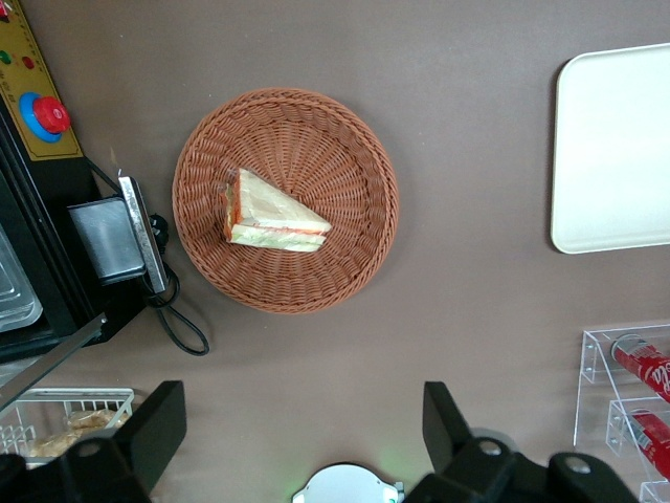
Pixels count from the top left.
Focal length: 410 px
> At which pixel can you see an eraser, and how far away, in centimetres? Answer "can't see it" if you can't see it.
can't see it
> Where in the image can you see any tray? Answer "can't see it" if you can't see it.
[613, 148]
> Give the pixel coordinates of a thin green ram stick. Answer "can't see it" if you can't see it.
can't see it
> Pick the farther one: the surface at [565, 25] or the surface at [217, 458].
I think the surface at [217, 458].
